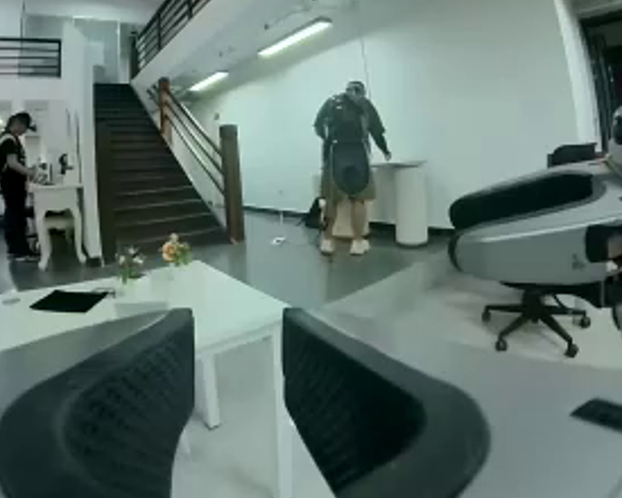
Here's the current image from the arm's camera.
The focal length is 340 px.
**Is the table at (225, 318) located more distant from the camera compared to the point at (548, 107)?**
no

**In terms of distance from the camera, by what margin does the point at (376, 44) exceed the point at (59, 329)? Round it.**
2.4 meters

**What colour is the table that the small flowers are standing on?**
White

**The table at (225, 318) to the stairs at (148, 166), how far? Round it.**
3.8 meters

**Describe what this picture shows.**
A gripper's dark fingers reach into a bright indoor space with a staircase, a table with small flowers, a person standing with their back to the camera, and another person at a small table on the left.

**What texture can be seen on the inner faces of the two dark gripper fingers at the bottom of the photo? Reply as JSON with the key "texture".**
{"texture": "ridged"}

